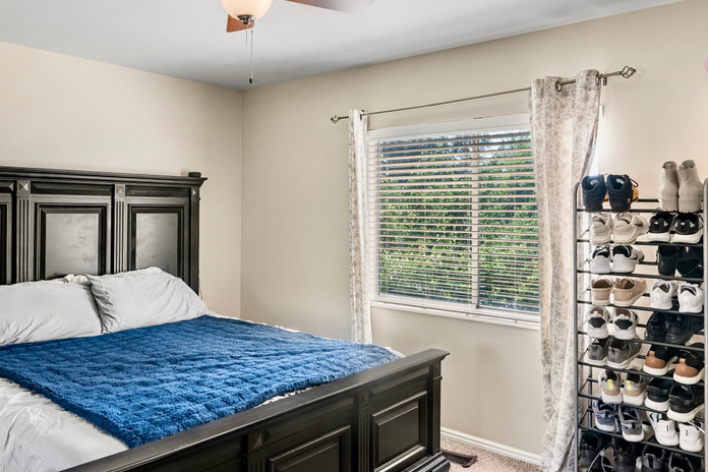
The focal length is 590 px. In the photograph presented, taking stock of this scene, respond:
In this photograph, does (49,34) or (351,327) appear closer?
(49,34)

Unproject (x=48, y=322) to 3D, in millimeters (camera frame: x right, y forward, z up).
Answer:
(-1721, 3187, -490)

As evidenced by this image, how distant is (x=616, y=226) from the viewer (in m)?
2.90

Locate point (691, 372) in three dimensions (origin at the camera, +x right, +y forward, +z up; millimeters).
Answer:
(1473, 2730, -598)

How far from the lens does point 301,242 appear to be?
4.61 m

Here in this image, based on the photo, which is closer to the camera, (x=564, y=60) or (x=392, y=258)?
(x=564, y=60)

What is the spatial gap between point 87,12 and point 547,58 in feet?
8.32

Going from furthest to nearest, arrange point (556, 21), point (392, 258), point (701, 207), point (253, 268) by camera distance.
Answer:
1. point (253, 268)
2. point (392, 258)
3. point (556, 21)
4. point (701, 207)

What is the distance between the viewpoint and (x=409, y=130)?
3.98 metres

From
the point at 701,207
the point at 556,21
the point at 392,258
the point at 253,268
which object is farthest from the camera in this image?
the point at 253,268

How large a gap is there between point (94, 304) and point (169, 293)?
0.51 m

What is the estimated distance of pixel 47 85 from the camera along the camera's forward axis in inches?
146

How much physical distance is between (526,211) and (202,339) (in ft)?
6.65

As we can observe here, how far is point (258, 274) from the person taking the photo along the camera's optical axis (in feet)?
16.2

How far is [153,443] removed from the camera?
192cm

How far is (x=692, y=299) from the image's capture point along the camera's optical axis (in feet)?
8.99

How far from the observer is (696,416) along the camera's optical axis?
2.86 metres

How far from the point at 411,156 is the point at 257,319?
1.99m

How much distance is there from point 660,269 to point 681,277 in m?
0.09

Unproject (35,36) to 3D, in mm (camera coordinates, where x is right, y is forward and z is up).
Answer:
(-1915, 3345, 1200)

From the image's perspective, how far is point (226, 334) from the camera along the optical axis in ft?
11.4

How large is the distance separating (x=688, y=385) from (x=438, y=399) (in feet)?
3.81
